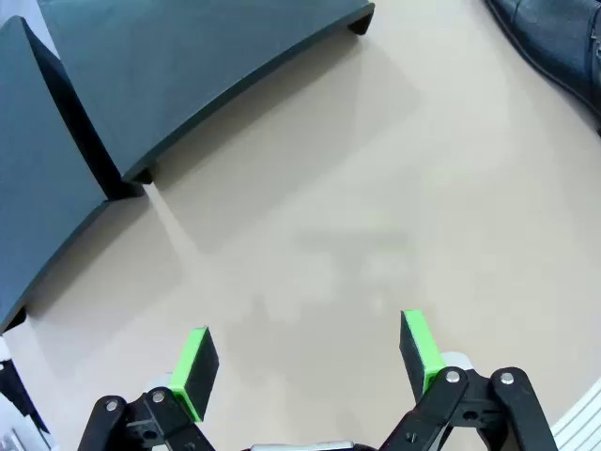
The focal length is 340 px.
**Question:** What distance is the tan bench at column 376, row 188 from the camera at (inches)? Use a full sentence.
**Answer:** The scene depth at the tan bench at column 376, row 188 is 9.7 in.

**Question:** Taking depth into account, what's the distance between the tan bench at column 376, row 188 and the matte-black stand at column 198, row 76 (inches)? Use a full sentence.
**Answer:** Going straight from the tan bench at column 376, row 188 to the matte-black stand at column 198, row 76 covers 5.8 in.

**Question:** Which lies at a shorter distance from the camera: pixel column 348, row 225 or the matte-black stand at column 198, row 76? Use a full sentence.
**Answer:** In the comparison between pixel column 348, row 225 and the matte-black stand at column 198, row 76, the closer to the camera is the matte-black stand at column 198, row 76.

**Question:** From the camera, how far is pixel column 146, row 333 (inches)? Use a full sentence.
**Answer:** The distance from the camera to pixel column 146, row 333 is 10.3 in.

